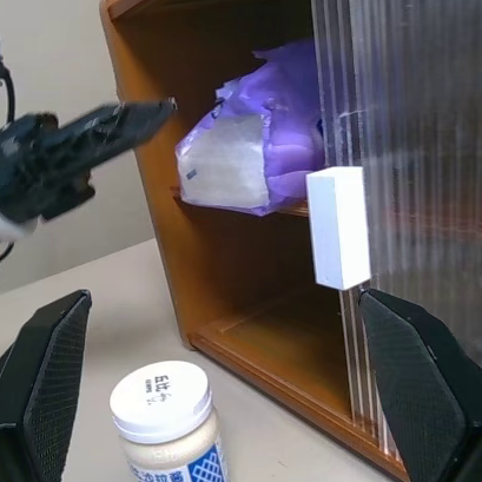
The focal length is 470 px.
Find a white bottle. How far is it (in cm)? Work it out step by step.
Pixel: (160, 403)
Edge pixels: (125, 451), (218, 428)
Apparent span = √((218 - 125)² + (451 - 428)²) = 96 px
Real span ≈ 5.1 cm
Distance = focal length · real span / apparent span = 470 · 5.1 / 96 = 25.0 cm
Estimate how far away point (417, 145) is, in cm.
18.6
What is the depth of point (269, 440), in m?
0.324
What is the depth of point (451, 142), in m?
0.175
